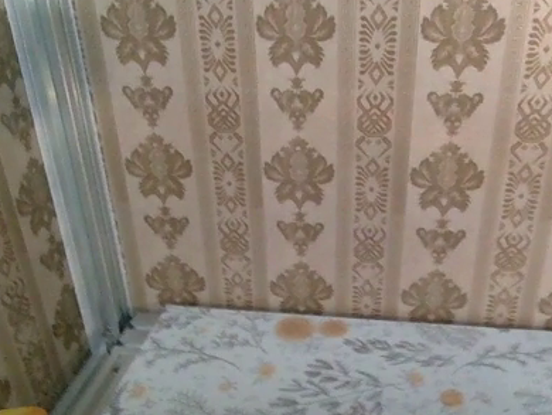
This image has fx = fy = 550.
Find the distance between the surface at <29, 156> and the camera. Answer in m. 0.512 m
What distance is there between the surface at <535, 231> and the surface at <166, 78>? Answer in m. 0.381 m
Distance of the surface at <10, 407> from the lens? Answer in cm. 49.7 cm
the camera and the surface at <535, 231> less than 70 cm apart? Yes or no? Yes
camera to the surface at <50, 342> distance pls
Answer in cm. 55.2 cm
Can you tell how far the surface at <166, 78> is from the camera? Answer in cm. 52.6 cm
